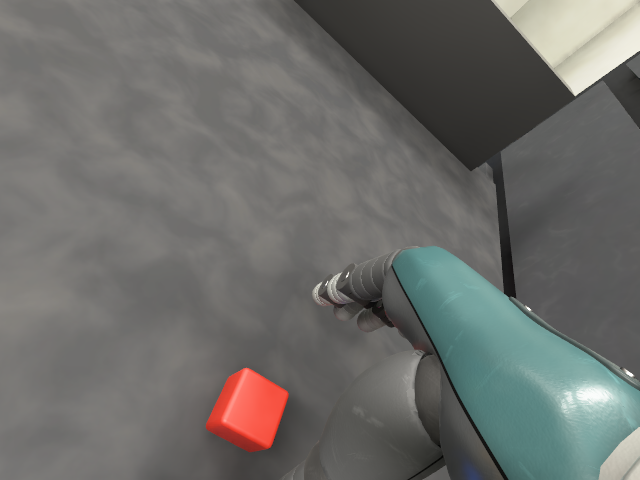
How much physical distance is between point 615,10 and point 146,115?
3.351m

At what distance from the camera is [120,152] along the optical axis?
0.260m

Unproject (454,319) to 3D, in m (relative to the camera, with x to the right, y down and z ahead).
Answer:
(0.035, 0.020, 0.095)

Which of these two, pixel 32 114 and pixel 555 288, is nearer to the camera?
pixel 32 114

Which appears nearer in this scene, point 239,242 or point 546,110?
point 239,242

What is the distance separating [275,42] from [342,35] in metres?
0.157

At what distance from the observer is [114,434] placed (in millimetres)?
182

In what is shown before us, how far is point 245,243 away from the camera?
286 millimetres

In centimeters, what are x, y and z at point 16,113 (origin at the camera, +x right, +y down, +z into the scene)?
(-19.0, -7.9, 23.1)

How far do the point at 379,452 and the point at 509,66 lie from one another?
0.597m

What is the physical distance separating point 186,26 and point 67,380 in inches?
13.62

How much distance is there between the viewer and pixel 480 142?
24.27 inches

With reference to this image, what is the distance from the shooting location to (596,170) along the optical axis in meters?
0.576

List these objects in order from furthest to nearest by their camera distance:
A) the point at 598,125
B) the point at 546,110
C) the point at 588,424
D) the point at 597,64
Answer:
the point at 597,64, the point at 598,125, the point at 546,110, the point at 588,424

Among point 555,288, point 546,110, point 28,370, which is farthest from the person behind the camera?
point 546,110

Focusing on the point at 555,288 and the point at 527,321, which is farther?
the point at 555,288

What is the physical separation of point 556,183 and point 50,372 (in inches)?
28.39

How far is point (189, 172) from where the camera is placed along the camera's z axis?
28.8 cm

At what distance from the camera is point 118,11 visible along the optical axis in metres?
0.328

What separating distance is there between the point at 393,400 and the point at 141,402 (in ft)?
0.527

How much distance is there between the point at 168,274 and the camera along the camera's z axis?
238mm

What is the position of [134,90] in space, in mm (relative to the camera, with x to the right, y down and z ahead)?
(-149, -120, 295)

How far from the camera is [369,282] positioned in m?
0.160
